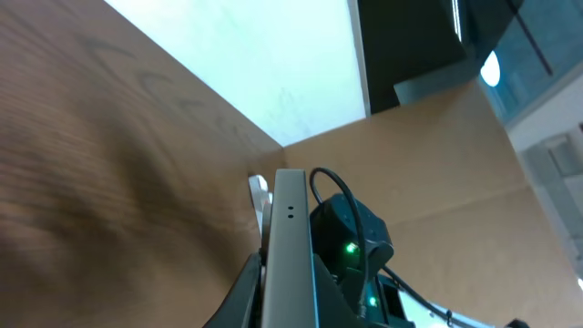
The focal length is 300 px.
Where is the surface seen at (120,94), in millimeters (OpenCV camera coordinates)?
(-244, -98, 413)

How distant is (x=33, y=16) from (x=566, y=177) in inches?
133.73

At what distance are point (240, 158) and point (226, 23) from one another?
1.085 feet

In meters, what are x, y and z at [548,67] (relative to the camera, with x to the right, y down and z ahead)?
(2.098, -0.793, 2.410)

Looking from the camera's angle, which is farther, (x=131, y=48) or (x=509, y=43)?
(x=509, y=43)

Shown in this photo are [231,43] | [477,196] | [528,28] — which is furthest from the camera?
[528,28]

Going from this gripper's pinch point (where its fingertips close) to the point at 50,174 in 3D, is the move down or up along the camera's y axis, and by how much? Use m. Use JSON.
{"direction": "up", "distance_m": 0.024}

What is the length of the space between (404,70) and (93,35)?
834 mm

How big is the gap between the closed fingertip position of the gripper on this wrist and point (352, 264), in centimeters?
16.1

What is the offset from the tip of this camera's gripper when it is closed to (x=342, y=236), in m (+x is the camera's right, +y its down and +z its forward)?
(0.040, 0.023, 0.139)

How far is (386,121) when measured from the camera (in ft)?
3.574

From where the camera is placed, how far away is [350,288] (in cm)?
24.8

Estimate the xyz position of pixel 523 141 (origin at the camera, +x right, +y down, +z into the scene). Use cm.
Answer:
(195.1, -19.2, 249.2)

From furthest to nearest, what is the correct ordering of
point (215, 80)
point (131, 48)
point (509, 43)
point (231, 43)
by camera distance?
point (509, 43)
point (215, 80)
point (231, 43)
point (131, 48)

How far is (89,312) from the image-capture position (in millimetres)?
280

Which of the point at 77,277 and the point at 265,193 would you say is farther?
the point at 265,193

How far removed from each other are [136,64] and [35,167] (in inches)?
9.97

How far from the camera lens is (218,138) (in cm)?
67.5

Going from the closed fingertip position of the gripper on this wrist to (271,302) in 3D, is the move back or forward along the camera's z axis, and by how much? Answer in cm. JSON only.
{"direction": "back", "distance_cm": 3.3}

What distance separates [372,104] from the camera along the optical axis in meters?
1.055

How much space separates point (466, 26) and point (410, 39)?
171 mm

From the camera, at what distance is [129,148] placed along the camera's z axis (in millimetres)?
398

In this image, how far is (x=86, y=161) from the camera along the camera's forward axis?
328mm

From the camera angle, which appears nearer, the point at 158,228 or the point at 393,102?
the point at 158,228

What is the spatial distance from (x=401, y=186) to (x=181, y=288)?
79.9 centimetres

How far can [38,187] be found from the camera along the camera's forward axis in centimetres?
27.1

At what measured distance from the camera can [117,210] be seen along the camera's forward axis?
13.74 inches
